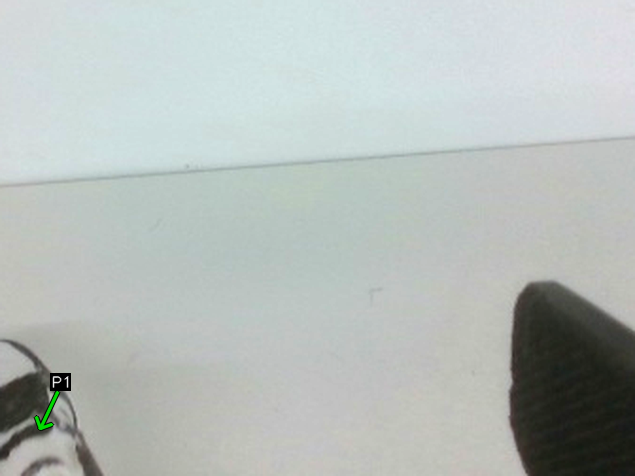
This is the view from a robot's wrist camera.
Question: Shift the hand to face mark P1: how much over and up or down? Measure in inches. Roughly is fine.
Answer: left by 4 in / down by 8 in

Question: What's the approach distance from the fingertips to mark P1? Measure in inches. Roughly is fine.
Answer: 9 in

